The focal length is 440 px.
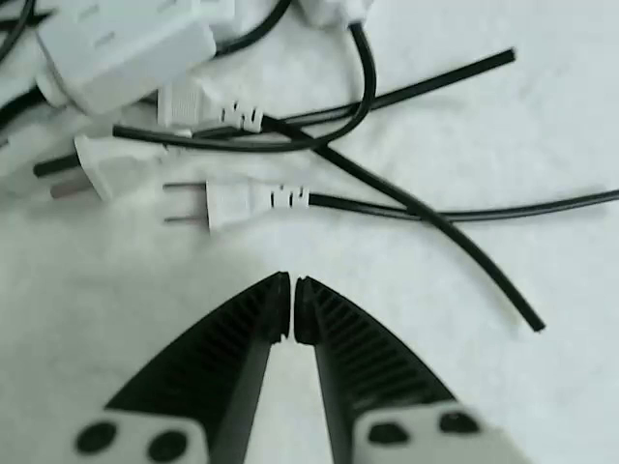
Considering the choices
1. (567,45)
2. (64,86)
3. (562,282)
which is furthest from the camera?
(567,45)

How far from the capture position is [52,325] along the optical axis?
0.153 m

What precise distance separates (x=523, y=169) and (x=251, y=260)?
0.113 m

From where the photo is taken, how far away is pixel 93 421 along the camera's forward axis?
0.073m

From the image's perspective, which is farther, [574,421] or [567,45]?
[567,45]

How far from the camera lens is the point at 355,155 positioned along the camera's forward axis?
0.567 ft

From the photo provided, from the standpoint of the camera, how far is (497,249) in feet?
0.548

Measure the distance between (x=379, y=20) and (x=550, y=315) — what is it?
0.446ft

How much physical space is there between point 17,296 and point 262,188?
9.4cm

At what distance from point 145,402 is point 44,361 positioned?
0.300 feet

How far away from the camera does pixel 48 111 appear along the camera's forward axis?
0.150m

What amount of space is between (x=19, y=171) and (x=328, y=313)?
0.114 meters

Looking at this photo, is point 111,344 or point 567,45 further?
point 567,45

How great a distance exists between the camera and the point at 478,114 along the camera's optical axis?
17.9 centimetres

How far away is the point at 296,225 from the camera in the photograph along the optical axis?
165mm

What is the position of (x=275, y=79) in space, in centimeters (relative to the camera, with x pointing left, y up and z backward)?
(1.2, 5.9, -17.8)

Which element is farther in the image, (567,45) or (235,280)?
(567,45)

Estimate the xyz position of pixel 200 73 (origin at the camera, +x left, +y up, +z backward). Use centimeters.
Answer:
(4.2, 6.1, -17.7)

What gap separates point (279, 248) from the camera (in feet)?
0.534

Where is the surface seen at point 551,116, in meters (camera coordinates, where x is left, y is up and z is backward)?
(-0.101, 0.045, -0.181)

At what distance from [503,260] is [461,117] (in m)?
0.059

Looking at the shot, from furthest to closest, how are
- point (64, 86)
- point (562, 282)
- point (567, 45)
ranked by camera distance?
1. point (567, 45)
2. point (562, 282)
3. point (64, 86)

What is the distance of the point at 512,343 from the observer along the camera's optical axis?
0.159 metres
